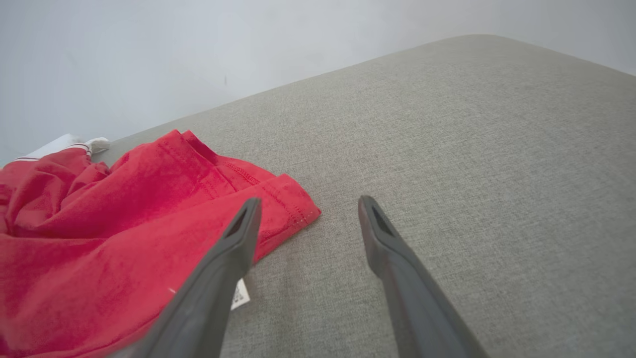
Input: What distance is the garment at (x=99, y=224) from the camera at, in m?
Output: 0.182 m.
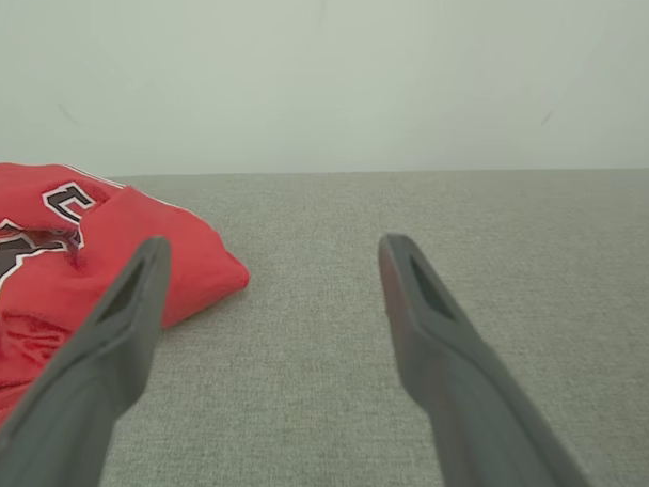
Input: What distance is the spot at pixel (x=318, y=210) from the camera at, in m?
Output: 0.407 m.
